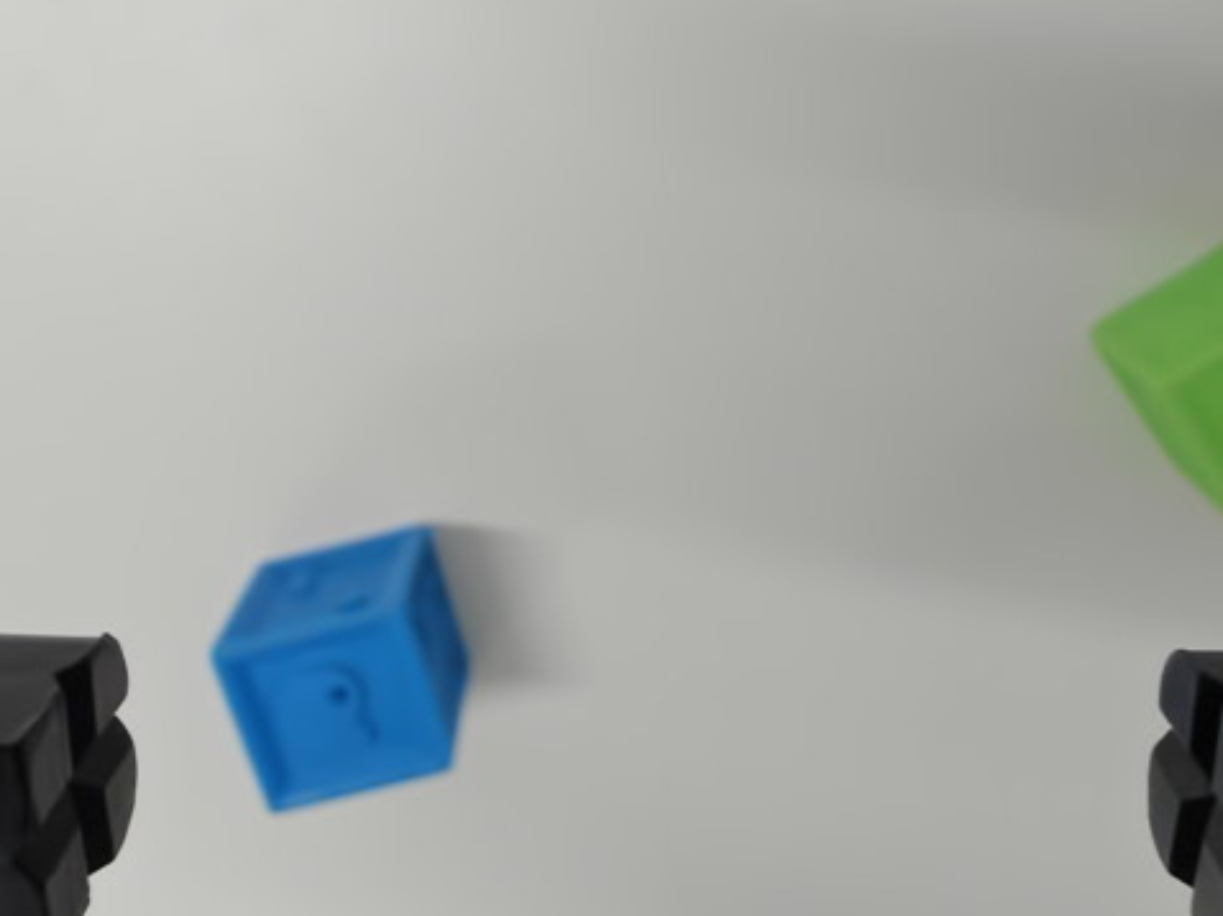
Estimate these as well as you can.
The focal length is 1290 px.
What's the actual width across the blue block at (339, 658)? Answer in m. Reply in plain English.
For the blue block at (339, 658), the width is 0.070 metres.
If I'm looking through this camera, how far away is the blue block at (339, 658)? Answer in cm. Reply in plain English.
The camera sees the blue block at (339, 658) at a depth of 35.7 centimetres.
